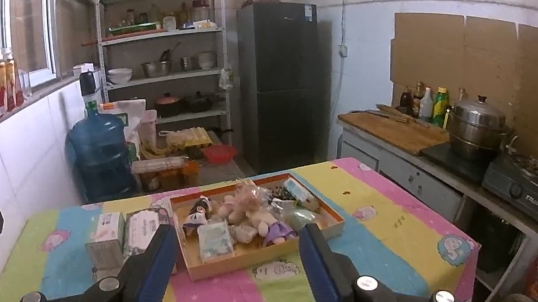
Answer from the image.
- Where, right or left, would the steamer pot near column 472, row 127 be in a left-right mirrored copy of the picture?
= left
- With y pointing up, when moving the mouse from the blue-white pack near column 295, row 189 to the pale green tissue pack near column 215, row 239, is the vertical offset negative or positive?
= negative
